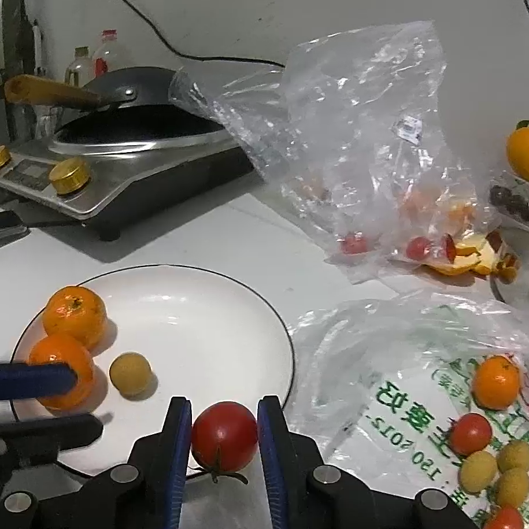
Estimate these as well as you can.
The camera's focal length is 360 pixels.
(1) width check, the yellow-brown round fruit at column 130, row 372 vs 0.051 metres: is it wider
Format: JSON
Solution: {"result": false}
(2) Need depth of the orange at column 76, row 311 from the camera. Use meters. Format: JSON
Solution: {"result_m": 0.215}
